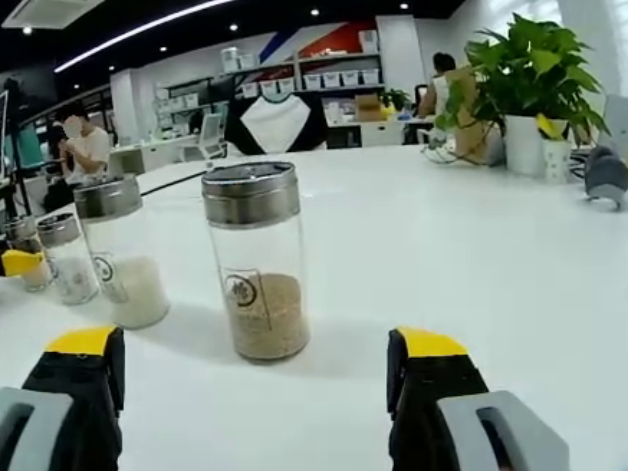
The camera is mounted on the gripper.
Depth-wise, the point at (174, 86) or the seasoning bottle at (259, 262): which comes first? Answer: Should be the seasoning bottle at (259, 262).
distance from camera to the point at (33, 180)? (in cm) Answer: It's 150.2 cm away.
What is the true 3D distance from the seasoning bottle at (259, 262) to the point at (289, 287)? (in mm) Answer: 26 mm
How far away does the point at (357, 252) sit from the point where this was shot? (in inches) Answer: 13.0 in or so.
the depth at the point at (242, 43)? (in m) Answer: About 4.493 m from the camera.
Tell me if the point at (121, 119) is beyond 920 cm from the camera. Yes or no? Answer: No
